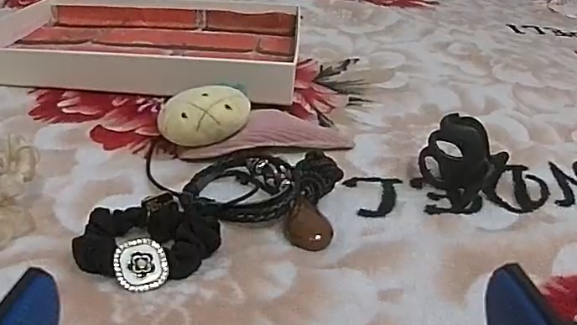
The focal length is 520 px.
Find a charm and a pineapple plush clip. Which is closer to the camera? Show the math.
Charm: pixel (148, 242), depth ≈ 21.5 cm
Pineapple plush clip: pixel (202, 112), depth ≈ 31.8 cm
Comparison: 21.5 < 31.8
Answer: charm
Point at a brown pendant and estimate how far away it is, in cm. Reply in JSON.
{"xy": [309, 228], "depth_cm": 25.9}
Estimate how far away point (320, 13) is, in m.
0.713
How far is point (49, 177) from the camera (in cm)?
30.0
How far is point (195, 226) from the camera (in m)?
0.236
